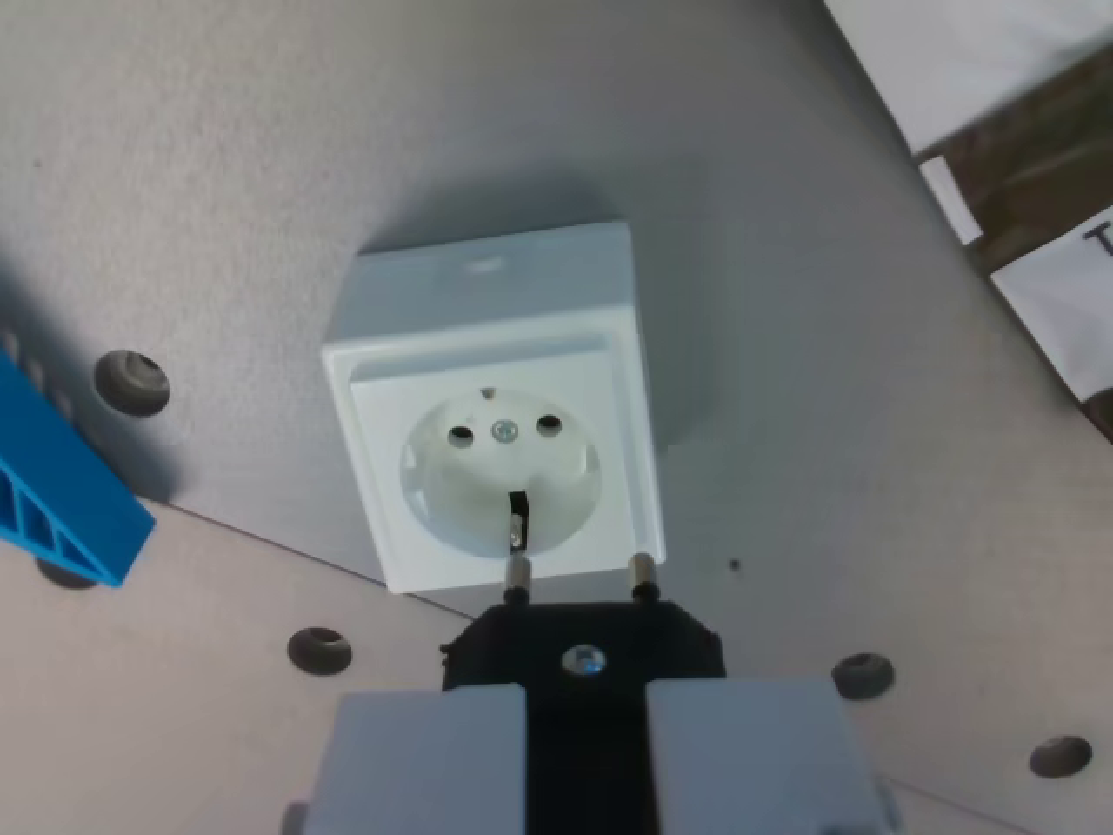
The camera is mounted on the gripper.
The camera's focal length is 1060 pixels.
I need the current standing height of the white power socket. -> 5.1 cm
